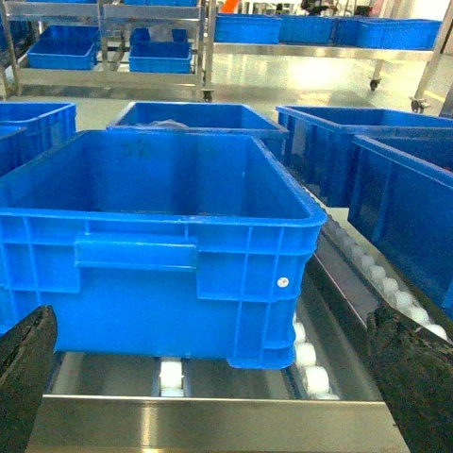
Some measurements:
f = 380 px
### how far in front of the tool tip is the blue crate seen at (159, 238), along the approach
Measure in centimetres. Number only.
19.1

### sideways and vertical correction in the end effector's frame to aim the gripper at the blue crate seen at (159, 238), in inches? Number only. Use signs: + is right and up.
(-0.9, -3.6)

